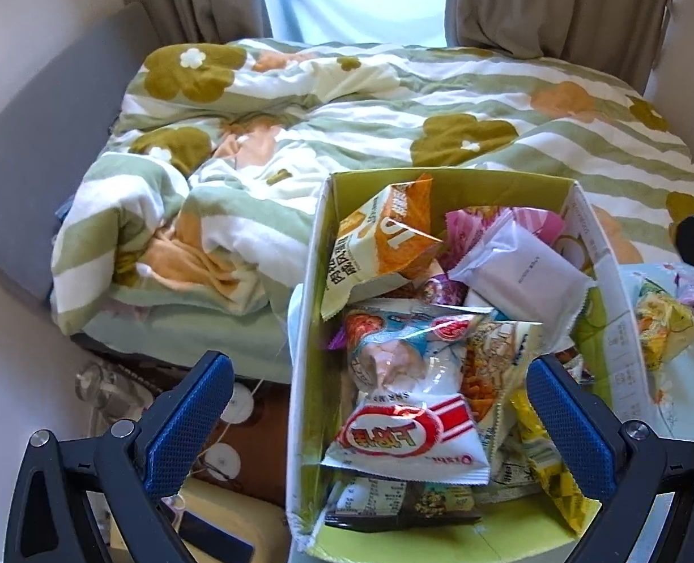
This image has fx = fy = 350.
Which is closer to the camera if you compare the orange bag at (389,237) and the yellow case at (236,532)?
The orange bag, it seems.
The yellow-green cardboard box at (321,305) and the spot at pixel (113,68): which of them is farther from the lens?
I think the spot at pixel (113,68).
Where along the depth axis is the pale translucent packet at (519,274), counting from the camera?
About 24 cm.
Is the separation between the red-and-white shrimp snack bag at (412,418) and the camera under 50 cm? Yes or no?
yes
